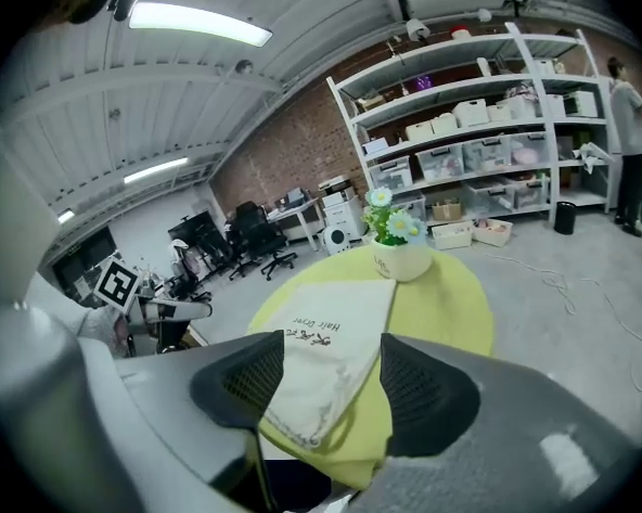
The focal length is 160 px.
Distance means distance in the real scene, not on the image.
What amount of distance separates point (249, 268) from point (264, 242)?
3.269 feet

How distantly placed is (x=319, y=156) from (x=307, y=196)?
0.663 meters

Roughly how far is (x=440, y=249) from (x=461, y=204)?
1.758ft

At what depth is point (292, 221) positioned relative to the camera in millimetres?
3320

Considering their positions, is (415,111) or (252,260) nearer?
(415,111)

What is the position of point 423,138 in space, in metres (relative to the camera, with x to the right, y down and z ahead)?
(0.945, -1.110, 1.178)

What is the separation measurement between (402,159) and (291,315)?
164.0cm

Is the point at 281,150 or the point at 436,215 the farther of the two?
the point at 281,150

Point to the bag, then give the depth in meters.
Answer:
(323, 347), 0.229 meters

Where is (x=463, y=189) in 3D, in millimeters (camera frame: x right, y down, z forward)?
(1501, -716, 1323)

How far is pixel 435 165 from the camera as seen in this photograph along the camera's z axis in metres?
1.175

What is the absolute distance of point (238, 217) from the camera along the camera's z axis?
231.5 cm

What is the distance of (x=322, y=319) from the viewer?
0.938 feet

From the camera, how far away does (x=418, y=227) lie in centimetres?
20.9

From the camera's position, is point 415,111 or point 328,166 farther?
point 328,166

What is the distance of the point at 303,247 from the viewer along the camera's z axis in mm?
3032

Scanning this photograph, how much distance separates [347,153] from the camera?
2.118 metres

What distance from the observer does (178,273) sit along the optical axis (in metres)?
2.283
